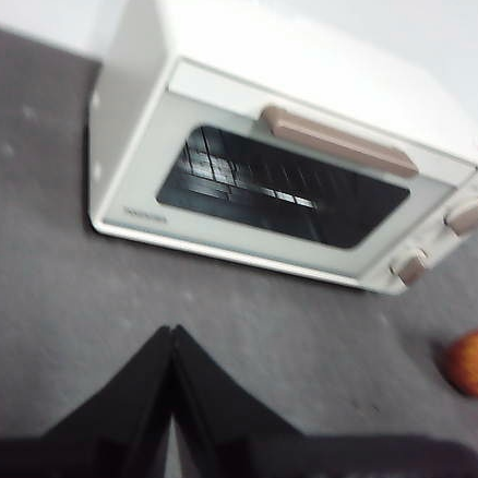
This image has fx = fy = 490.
In the gripper's forward direction, the gap from the tips to the handle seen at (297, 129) measures 252 mm.
Getting the TCP in line with the handle takes 89 mm to the right and 23 mm up.
